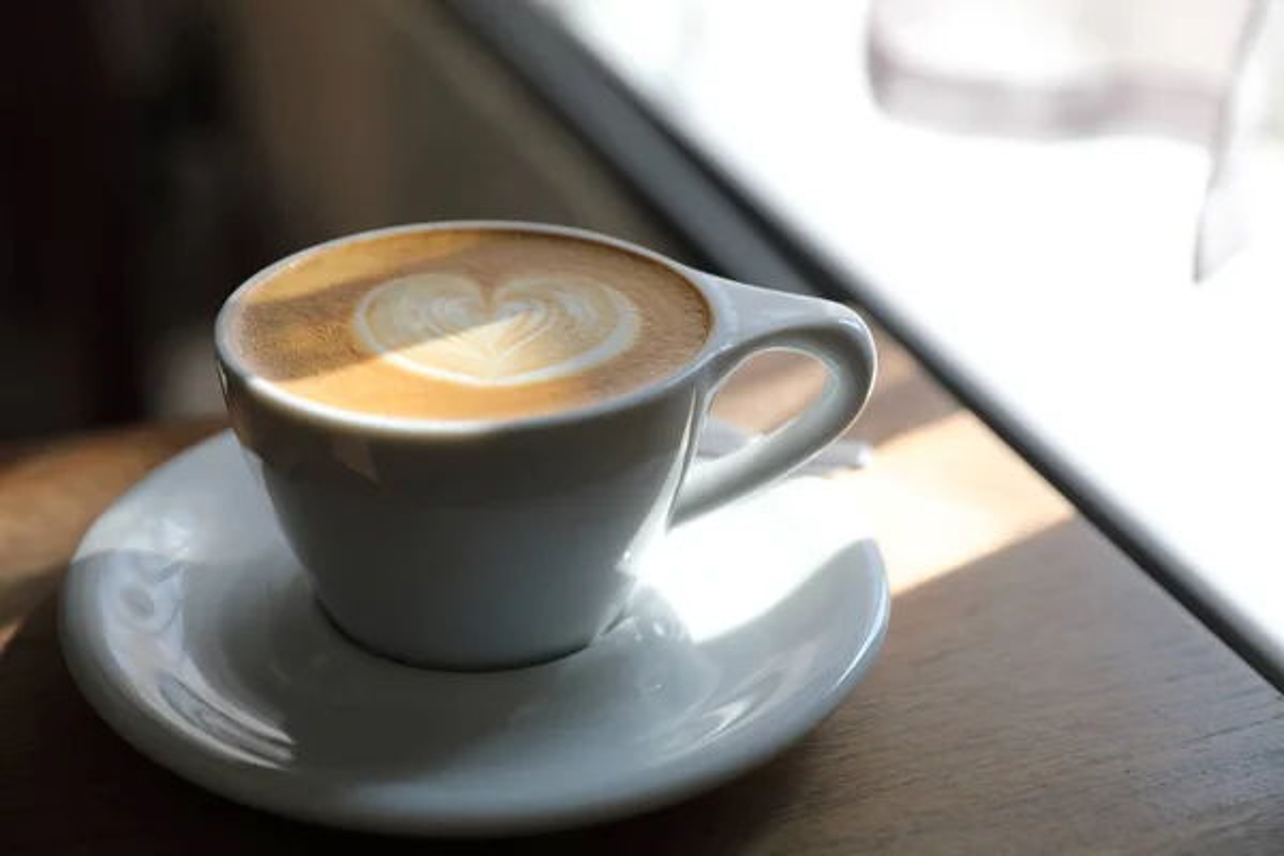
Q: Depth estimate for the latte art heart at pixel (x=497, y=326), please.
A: I'd estimate 44.1 centimeters.
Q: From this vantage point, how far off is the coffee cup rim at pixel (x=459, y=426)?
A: The coffee cup rim at pixel (x=459, y=426) sits about 39.7 centimeters away.
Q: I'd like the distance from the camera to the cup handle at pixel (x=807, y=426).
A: Looks like 45.1 centimeters.
